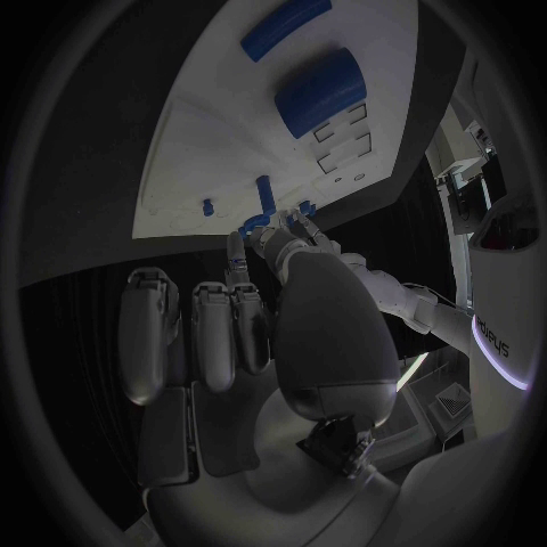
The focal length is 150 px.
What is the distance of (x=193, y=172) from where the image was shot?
0.124m

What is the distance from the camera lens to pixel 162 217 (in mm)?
187

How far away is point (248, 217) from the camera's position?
304 mm

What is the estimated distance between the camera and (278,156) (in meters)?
0.163

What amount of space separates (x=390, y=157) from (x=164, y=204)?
14.10 inches

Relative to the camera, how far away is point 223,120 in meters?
0.096

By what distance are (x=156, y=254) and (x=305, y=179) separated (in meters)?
0.355

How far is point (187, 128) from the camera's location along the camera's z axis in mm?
84

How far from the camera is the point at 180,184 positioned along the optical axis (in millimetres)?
130

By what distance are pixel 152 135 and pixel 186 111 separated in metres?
0.037

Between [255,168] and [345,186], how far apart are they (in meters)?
0.216

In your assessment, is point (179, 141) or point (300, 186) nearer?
point (179, 141)

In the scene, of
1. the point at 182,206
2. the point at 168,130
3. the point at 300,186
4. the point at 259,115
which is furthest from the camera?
the point at 300,186

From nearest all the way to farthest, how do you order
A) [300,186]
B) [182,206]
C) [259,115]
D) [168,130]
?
[168,130] → [259,115] → [182,206] → [300,186]

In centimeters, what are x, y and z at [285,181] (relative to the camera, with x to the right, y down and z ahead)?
(2.2, -10.9, 21.8)

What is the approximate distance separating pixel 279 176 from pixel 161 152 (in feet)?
0.459

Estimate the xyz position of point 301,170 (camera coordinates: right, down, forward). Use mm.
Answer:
(44, -117, 202)

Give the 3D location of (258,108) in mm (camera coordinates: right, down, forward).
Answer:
(-10, -105, 98)

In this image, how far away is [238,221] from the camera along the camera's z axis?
1.021ft

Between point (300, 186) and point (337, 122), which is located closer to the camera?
point (337, 122)

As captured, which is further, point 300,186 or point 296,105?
point 300,186

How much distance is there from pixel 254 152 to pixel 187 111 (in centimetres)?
7.1

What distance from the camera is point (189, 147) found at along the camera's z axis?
98mm
